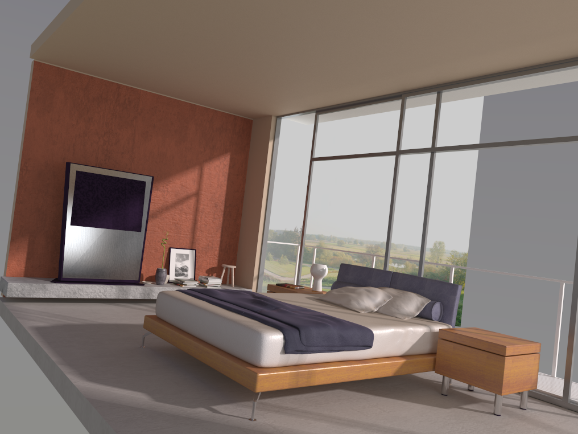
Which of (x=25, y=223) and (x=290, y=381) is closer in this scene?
(x=290, y=381)

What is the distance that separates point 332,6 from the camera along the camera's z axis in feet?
13.8

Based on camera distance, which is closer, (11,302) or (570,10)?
(570,10)

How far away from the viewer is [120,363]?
14.0ft

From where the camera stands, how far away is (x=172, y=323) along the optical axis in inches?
177

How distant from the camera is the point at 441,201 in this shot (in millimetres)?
25008

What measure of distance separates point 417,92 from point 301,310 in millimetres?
3205

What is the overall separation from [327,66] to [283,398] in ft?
11.9

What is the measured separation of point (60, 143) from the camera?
22.7 feet

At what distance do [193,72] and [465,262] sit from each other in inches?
838

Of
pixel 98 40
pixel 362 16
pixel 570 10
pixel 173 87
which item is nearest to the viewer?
pixel 570 10

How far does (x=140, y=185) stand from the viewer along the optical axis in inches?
284

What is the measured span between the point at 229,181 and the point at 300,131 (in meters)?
17.3

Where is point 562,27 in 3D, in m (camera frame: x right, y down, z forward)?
(2.22, -1.54, 4.10)

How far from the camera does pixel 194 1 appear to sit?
14.4 ft

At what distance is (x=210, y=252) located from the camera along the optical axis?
8.41 meters

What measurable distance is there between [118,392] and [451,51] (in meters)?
4.16

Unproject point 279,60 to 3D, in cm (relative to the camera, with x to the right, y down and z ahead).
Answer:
(-10, -175, 564)

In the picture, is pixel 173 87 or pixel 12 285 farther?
pixel 173 87

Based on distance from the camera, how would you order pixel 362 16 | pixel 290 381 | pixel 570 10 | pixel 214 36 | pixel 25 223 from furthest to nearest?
pixel 25 223 > pixel 214 36 > pixel 362 16 > pixel 570 10 > pixel 290 381

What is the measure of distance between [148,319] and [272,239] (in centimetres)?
2044

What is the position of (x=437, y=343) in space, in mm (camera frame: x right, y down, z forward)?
(1308, 1108, 4434)

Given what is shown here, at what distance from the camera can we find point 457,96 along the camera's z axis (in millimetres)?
6231
